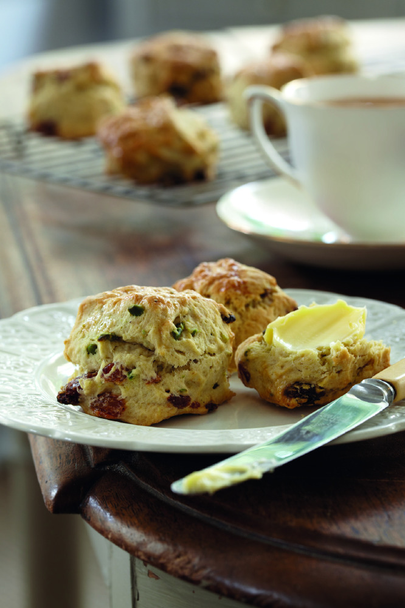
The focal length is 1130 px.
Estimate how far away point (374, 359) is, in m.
0.40
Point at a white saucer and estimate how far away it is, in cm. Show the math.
Position in the image: (300, 228)
Opposite edges: (222, 197), (404, 267)
Apparent span = √((404 − 222)² + (267 − 197)²) = 195 px
Actual span ≈ 10.5 cm
Distance from the camera = focal length × actual span ÷ apparent span = 1130 × 10.5 ÷ 195 = 60.8 cm
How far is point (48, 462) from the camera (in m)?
0.40
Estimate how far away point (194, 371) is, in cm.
38.8
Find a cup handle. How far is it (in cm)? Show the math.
Position in the image: (259, 132)
Opposite edges: (253, 86), (297, 186)
Apparent span = √((297 − 253)² + (186 − 86)²) = 109 px
Actual span ≈ 6.3 cm
Distance from the camera = focal length × actual span ÷ apparent span = 1130 × 6.3 ÷ 109 = 65.3 cm
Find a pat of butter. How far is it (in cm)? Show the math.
Position in the image: (317, 326)
Opposite edges: (264, 336), (365, 318)
Apparent span = √((365 − 264)² + (336 − 318)²) = 103 px
Actual span ≈ 3.7 cm
Distance from the camera = focal length × actual span ÷ apparent span = 1130 × 3.7 ÷ 103 = 40.6 cm
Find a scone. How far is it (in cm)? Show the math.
Position in the image: (148, 354)
Opposite edges: (68, 360), (231, 346)
Apparent span = √((231 − 68)² + (360 − 346)²) = 164 px
Actual span ≈ 5.6 cm
Distance from the camera = focal length × actual span ÷ apparent span = 1130 × 5.6 ÷ 164 = 38.6 cm
